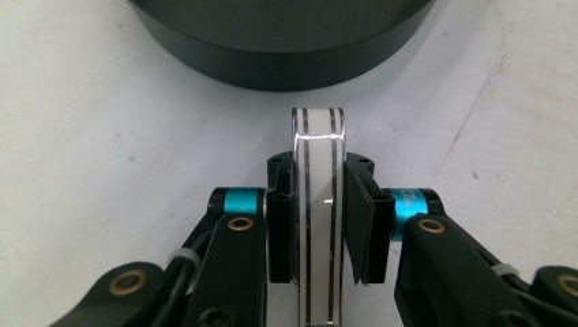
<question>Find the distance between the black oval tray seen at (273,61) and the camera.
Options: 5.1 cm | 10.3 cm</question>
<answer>10.3 cm</answer>
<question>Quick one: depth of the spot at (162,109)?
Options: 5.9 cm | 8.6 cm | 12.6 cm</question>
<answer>12.6 cm</answer>
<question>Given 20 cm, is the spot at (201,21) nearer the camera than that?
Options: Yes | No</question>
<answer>Yes</answer>
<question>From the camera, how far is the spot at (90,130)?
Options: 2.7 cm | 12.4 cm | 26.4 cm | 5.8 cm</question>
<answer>12.4 cm</answer>
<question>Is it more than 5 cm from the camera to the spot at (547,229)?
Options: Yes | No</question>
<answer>Yes</answer>
